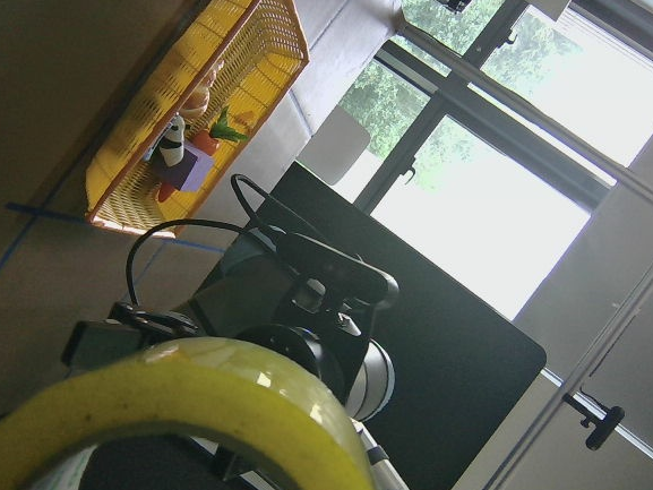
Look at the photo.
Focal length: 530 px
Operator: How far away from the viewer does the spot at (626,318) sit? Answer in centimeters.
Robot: Roughly 131.3 cm.
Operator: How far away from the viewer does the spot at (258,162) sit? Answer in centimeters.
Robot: Roughly 122.3 cm.
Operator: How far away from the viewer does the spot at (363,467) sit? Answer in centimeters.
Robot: Roughly 11.7 cm.
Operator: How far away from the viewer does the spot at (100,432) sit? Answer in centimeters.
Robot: Roughly 10.8 cm.
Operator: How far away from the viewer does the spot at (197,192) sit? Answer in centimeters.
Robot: Roughly 90.2 cm.
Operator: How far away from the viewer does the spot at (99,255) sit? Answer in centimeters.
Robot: Roughly 86.1 cm.
